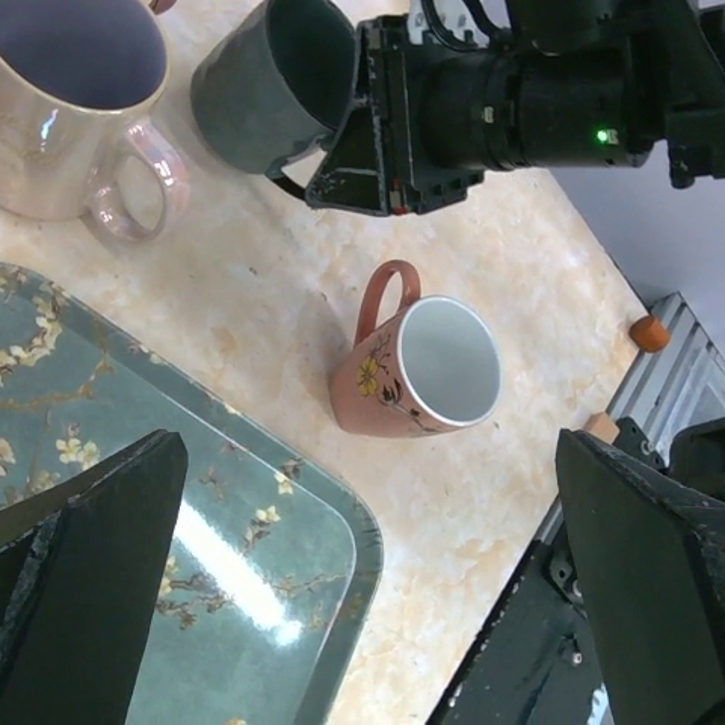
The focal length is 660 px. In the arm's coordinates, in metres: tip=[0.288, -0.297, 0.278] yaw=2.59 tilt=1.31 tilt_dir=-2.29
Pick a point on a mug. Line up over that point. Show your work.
Mug: pixel (269, 83)
Where the gripper would land: (115, 554)
Gap right in the image ~ 0.022 m
Gap up in the image ~ 0.245 m
Image right, in the arm's axes = (cos(yaw), sin(yaw)) = (cos(2.59), sin(2.59)) = (-0.852, 0.524)
Image up, in the arm's axes = (-sin(yaw), cos(yaw)) = (-0.524, -0.852)
Move = gap right * image right + gap up * image up = 0.022 * (-0.852, 0.524) + 0.245 * (-0.524, -0.852) = (-0.147, -0.197) m
Goal = tip + move = (0.288, -0.297) + (-0.147, -0.197) = (0.141, -0.494) m
Distance to move = sqrt((-0.147)**2 + (-0.197)**2) = 0.246 m
Lined up before the move (within 0.02 m)? 0.246 >= 0.02, so no
